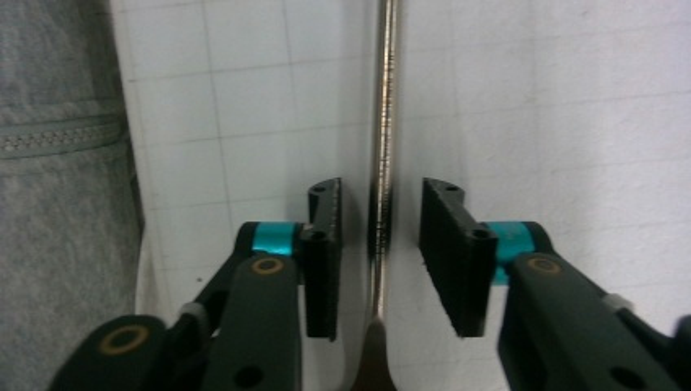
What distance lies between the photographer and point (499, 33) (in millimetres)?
103

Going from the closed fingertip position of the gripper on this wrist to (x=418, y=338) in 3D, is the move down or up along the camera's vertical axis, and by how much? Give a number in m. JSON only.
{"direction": "down", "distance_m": 0.039}

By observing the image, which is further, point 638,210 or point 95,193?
point 95,193

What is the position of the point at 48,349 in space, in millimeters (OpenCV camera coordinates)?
(-150, 78, 178)

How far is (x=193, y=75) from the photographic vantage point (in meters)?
0.106

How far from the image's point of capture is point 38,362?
0.181 m

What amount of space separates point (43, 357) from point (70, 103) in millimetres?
134

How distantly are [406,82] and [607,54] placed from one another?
5.9cm

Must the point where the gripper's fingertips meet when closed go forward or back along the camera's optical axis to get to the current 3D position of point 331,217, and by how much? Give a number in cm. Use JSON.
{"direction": "back", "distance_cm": 3.7}

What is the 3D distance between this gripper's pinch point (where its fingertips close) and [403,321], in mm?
35

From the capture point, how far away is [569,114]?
105 mm

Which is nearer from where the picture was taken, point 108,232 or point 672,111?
point 672,111

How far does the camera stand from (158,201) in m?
0.110

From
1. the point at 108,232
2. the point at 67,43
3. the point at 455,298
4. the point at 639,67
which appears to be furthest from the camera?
the point at 108,232

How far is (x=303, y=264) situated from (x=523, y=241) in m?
0.047

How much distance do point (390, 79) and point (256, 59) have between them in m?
0.040

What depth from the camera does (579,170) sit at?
0.351 ft

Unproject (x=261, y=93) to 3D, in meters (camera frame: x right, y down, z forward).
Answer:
(-0.025, -0.030, 0.106)

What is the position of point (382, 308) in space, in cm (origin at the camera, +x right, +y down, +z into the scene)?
(1.2, 3.6, 11.2)

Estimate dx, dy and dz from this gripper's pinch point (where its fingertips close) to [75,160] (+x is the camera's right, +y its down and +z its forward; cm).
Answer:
(-11.9, -2.1, 3.2)

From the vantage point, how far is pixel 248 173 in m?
0.109

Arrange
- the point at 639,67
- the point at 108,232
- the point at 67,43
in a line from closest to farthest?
the point at 639,67
the point at 67,43
the point at 108,232

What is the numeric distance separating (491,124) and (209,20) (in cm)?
8.9

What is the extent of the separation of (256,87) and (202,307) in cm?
6.7

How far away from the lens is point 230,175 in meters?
0.109

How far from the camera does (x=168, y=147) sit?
0.108 metres
